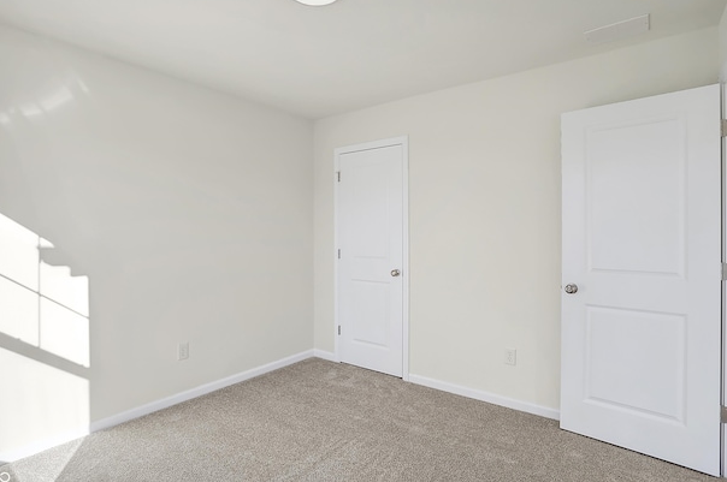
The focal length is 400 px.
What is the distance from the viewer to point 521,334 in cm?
296

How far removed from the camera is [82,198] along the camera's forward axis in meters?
2.54

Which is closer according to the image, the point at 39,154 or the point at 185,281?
the point at 39,154

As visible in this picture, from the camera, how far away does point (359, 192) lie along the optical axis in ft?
12.7

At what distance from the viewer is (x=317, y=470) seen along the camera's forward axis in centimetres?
218

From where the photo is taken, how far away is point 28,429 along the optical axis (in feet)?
7.61

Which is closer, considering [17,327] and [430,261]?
[17,327]

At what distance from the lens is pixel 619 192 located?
2.41 metres

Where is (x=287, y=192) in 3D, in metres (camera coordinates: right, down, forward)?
(-0.75, -0.47, 3.95)

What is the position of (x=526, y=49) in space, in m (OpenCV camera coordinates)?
(1.04, -1.23, 2.59)

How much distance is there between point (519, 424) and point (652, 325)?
1.04m

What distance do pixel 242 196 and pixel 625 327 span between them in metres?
2.98

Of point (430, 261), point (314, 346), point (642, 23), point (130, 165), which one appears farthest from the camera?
point (314, 346)

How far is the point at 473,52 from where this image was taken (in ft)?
8.62

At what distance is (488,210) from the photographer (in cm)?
310

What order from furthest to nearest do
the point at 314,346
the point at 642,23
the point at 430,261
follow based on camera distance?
the point at 314,346 > the point at 430,261 > the point at 642,23

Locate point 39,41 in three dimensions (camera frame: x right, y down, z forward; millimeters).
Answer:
(-1917, -1181, 2369)

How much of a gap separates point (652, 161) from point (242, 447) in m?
2.92

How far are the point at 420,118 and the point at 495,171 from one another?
2.71ft

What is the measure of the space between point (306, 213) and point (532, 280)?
7.47 feet

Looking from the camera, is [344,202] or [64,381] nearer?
[64,381]

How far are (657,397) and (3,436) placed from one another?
3.67 m

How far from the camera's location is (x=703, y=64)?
235cm
